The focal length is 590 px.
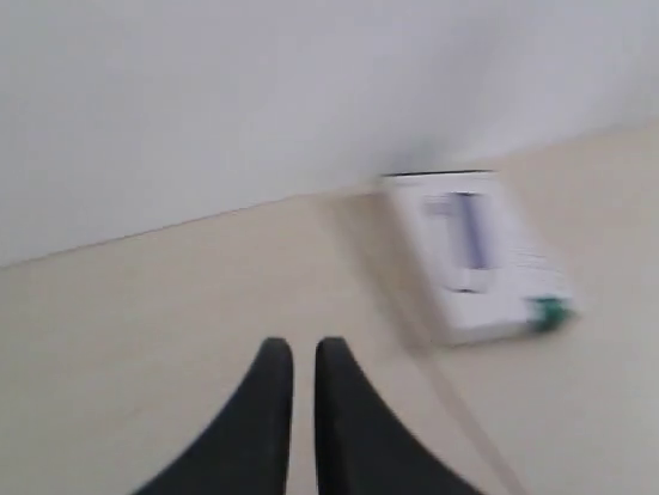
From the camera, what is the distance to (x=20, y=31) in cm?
33.9

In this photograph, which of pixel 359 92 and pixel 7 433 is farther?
pixel 359 92

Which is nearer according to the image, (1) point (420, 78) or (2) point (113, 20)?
(2) point (113, 20)

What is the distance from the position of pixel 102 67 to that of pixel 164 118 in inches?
2.35

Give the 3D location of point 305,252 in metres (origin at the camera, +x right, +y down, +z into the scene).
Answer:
(-0.021, 0.005, 0.521)

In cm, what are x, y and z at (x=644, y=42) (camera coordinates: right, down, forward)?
(31.0, -20.2, 58.6)

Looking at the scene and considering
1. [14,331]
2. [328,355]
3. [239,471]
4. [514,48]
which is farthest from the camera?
[514,48]

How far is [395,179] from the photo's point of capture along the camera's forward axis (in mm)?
566

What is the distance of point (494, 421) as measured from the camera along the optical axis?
425 mm

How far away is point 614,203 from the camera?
2.028ft

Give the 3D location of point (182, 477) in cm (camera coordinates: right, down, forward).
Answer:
(-1.8, 2.7, 7.2)

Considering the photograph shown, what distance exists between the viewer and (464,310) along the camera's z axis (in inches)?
18.06

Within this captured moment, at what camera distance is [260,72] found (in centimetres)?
42.6

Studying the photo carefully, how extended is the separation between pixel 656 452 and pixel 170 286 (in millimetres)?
371

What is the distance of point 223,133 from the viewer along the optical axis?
45.6cm

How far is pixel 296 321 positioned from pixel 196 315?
77mm

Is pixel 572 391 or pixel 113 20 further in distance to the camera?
pixel 572 391

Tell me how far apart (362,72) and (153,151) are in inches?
6.91

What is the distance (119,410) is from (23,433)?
2.25 inches

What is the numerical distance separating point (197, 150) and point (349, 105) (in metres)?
0.132

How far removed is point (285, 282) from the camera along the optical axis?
0.493 metres

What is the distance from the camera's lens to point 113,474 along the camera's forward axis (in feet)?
1.198

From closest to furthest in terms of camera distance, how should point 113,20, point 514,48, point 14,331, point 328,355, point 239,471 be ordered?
point 239,471
point 328,355
point 113,20
point 14,331
point 514,48
